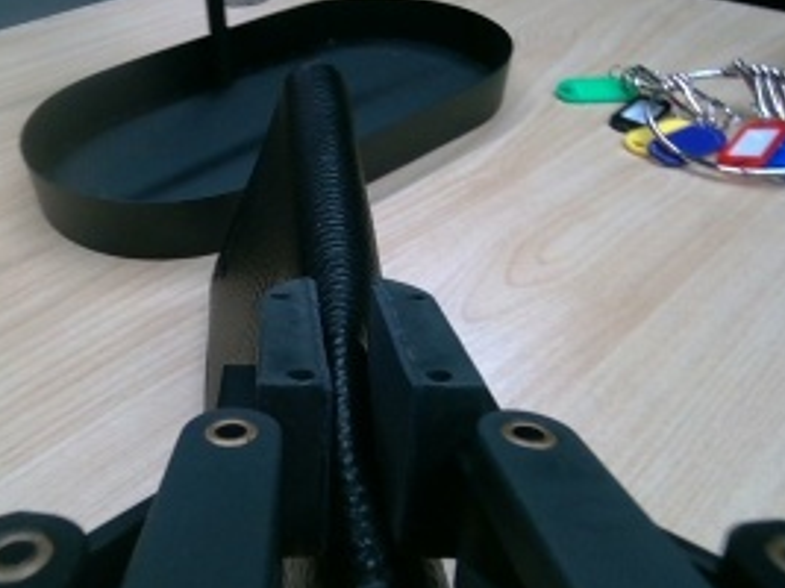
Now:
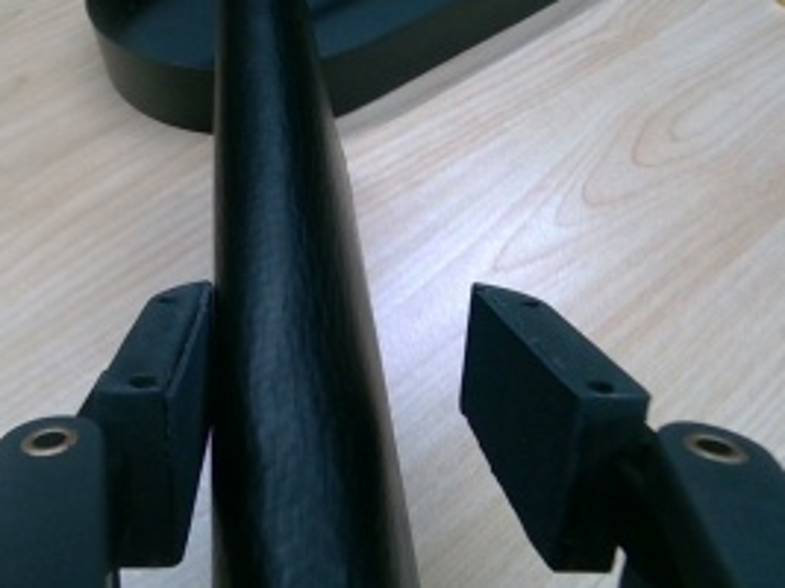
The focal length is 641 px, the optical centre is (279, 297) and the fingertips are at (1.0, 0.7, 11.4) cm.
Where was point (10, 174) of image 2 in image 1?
out of view
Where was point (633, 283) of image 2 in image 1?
[504, 390]
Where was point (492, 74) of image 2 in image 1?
[386, 207]
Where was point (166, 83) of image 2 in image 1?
[92, 213]
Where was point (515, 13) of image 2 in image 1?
[409, 154]
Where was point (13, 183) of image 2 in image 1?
out of view
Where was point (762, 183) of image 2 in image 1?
[615, 301]
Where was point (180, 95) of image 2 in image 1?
[105, 224]
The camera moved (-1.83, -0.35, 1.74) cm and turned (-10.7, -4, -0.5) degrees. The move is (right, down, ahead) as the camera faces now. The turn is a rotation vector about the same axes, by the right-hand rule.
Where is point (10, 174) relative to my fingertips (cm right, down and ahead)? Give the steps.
In image 1: out of view, so can't triangulate
Estimated depth: about 25.9 cm
Right of the camera = (x - centre x) * depth / focal length = (10 - 279) * 25.9 / 641 = -10.9 cm
Down from the camera = (y - centre y) * depth / focal length = (174 - 297) * 25.9 / 641 = -5.0 cm
From the fingertips = (right, down, depth) - fingertips = (-10.9, -5.0, 25.9) - (1.0, 0.7, 11.4) = (-11.9, -5.7, 14.5) cm
Between the fingers? no
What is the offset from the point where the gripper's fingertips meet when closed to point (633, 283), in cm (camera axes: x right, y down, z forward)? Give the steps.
In image 1: (504, 390)
Lens distortion: small
With the camera's turn undone = (504, 390) rotated by (10.7, 4, 0.5) degrees = (553, 273)
Disparity in x = 553 - 633 = -80 px
Pixels from centre = 553 - 279 = 274 px
Depth = (focal length * move right - pixels from centre * move ahead) / disparity = (641 * (-1.83) - 274 * 1.74) / (-80) = (-1173.03 - 476.76) / (-80) = -1649.79 / (-80) = 20.6 cm
Right of the camera = (x - centre x) * depth / focal length = (633 - 279) * 20.6 / 641 = 11.4 cm
Down from the camera = (y - centre y) * depth / focal length = (283 - 297) * 20.6 / 641 = -0.4 cm
From the fingertips = (right, down, depth) - fingertips = (11.4, -0.4, 20.6) - (1.0, 0.7, 11.4) = (10.4, -1.1, 9.2) cm
Between the fingers? no
